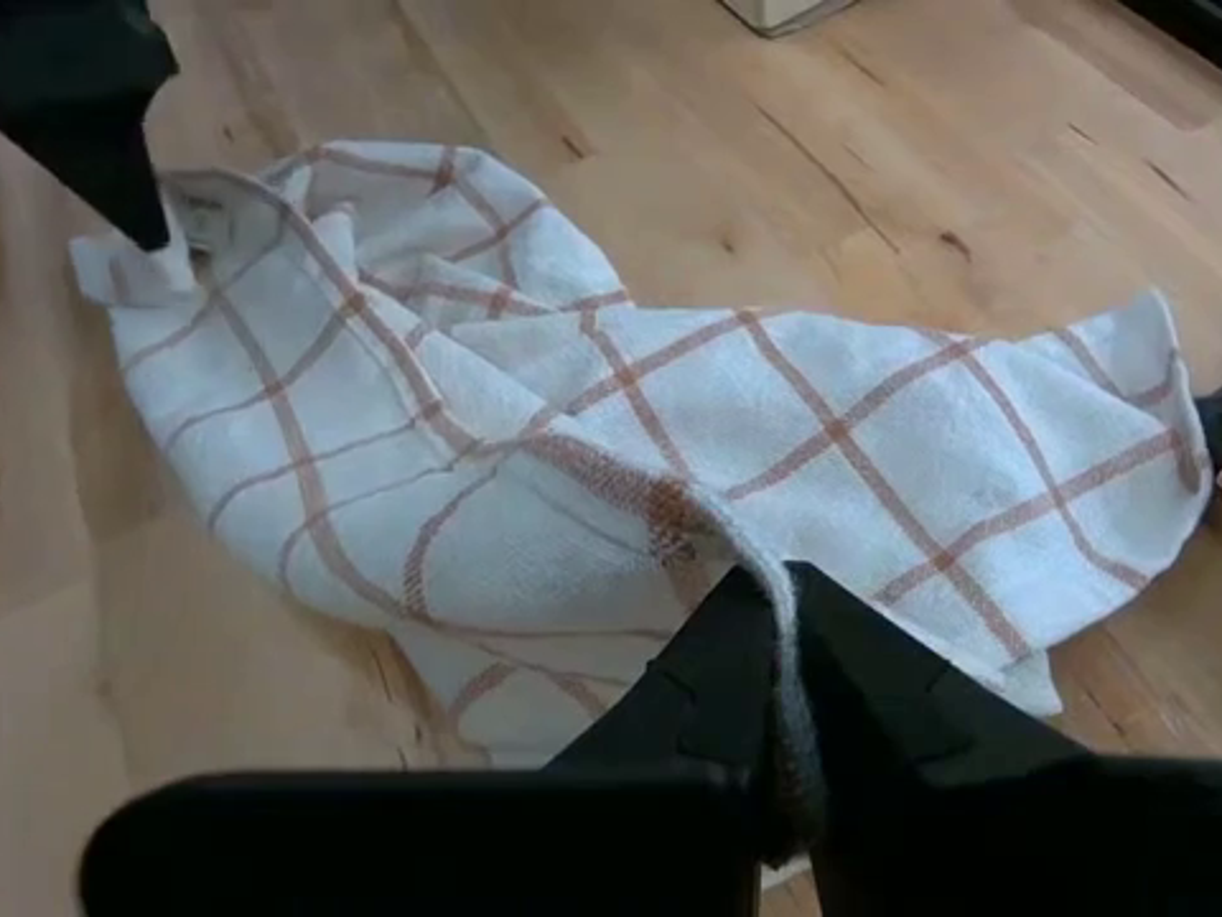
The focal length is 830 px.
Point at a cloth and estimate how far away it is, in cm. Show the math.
Position in the image: (810, 447)
Opposite edges: (128, 387), (1129, 597)
Span in pixels = √((1129 − 128)² + (597 − 387)²) = 1023 px
True span ≈ 37.9 cm
Depth = focal length × true span / span in pixels = 830 × 37.9 / 1023 = 30.7 cm
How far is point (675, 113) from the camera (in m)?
0.43
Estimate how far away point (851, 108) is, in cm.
43.1
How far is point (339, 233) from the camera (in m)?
0.35
